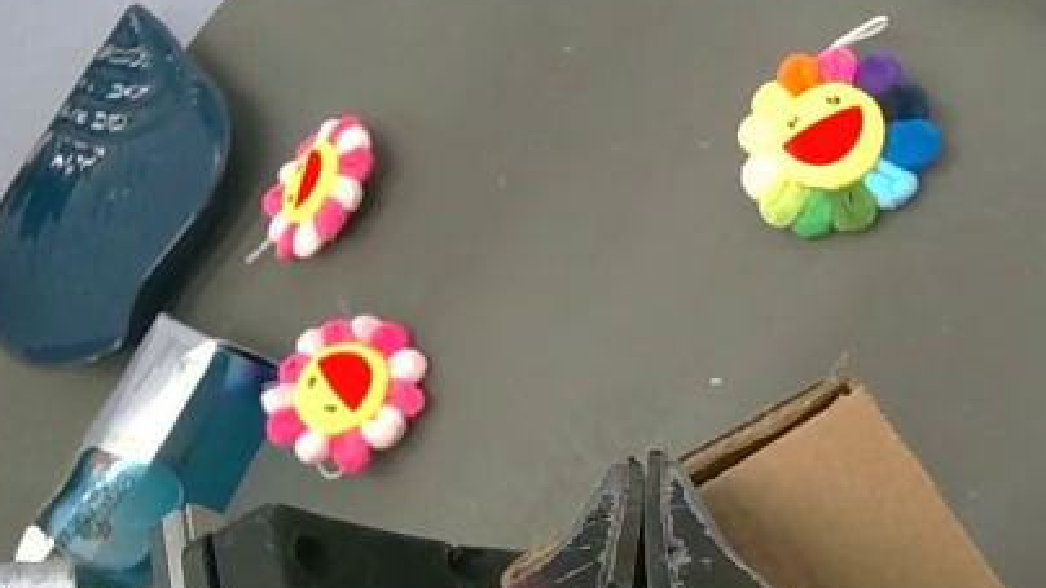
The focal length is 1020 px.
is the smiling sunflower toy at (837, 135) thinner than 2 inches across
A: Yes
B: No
B
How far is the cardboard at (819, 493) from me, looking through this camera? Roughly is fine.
6 inches
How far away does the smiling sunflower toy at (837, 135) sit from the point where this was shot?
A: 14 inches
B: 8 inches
A
